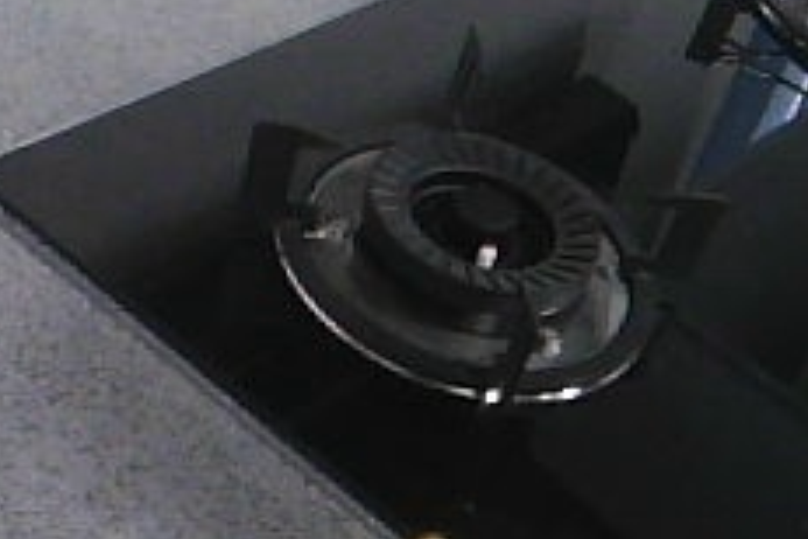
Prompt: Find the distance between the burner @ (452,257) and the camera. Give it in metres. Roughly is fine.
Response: 0.74 m

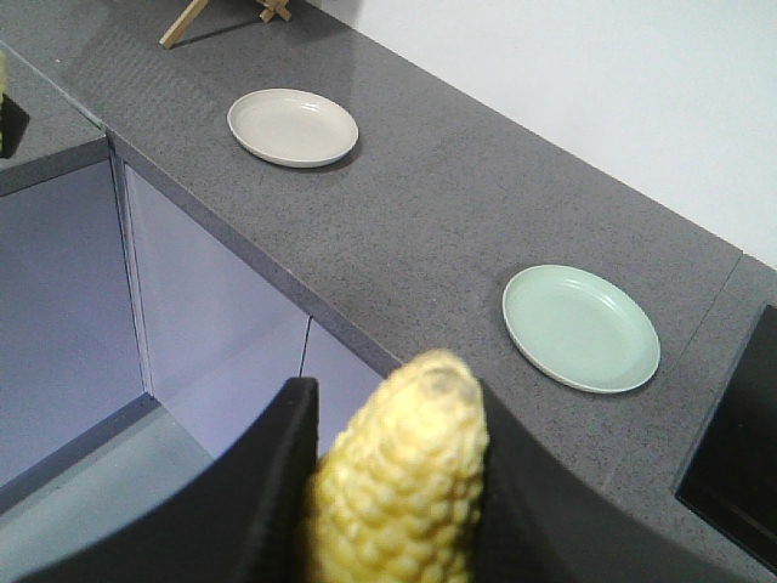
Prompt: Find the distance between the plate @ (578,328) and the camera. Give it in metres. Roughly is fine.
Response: 0.76 m

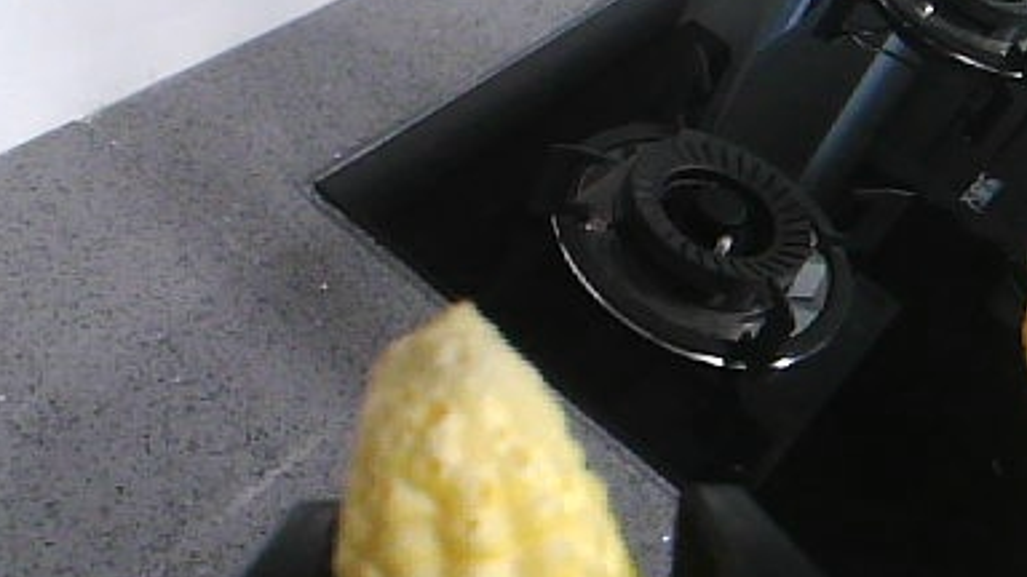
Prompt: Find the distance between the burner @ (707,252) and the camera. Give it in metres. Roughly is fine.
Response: 0.69 m

